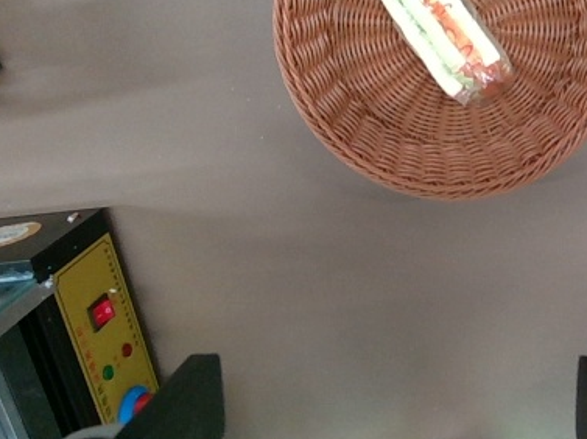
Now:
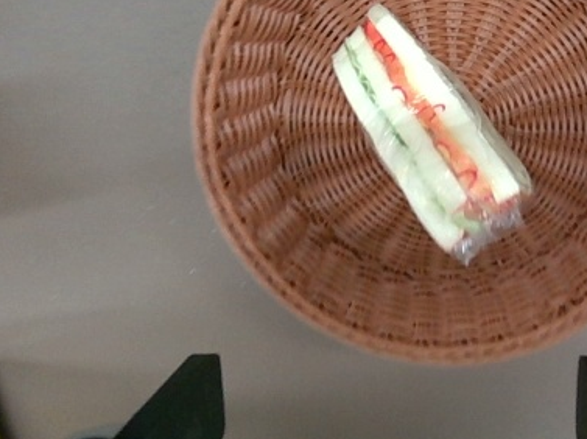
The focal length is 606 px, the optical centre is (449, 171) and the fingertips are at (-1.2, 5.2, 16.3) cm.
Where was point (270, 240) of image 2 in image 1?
[325, 107]
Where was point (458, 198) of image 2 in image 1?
[460, 62]
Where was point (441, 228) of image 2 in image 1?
[448, 83]
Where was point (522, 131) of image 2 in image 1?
[506, 32]
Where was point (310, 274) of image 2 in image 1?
[352, 134]
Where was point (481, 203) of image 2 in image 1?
[475, 66]
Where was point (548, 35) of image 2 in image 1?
out of view
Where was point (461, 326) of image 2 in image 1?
[460, 173]
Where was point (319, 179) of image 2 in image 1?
[358, 67]
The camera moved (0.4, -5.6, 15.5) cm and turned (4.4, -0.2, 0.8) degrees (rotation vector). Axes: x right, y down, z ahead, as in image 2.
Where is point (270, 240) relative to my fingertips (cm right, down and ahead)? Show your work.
Same point in image 1: (325, 107)
Lens distortion: small
Without the rotation = (325, 107) rotated by (-4.4, 0.2, -0.8) degrees = (327, 156)
Shift in y = 156 - 240 = -84 px
Pixels from centre = 156 - 171 = -15 px
Depth = (focal length · move down - pixels from centre · move ahead) / shift = (606 · (-5.6) - (-15) · 15.5) / (-84) = (-3393.6 - (-232.5)) / (-84) = -3161.1 / (-84) = 37.6 cm
Right of the camera = (x - centre x) · depth / focal length = (270 - 449) · 37.6 / 606 = -11.1 cm
Down from the camera = (y - centre y) · depth / focal length = (240 - 171) · 37.6 / 606 = 4.3 cm
From the fingertips = (right, down, depth) - fingertips = (-11.1, 4.3, 37.6) - (-1.2, 5.2, 16.3) = (-9.9, -0.9, 21.3) cm
Between the fingers? no
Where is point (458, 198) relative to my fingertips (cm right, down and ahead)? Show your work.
Same point in image 1: (460, 62)
Lens distortion: small
Without the rotation = (460, 62) rotated by (-4.4, 0.2, -0.8) degrees = (461, 109)
Shift in y = 109 - 198 = -89 px
Pixels from centre = 109 - 171 = -62 px
Depth = (focal length · move down - pixels from centre · move ahead) / shift = (606 · (-5.6) - (-62) · 15.5) / (-89) = (-3393.6 - (-961)) / (-89) = -2432.6 / (-89) = 27.3 cm
Right of the camera = (x - centre x) · depth / focal length = (458 - 449) · 27.3 / 606 = 0.4 cm
Down from the camera = (y - centre y) · depth / focal length = (198 - 171) · 27.3 / 606 = 1.2 cm
From the fingertips = (right, down, depth) - fingertips = (0.4, 1.2, 27.3) - (-1.2, 5.2, 16.3) = (1.6, -4.0, 11.0) cm
Between the fingers? no
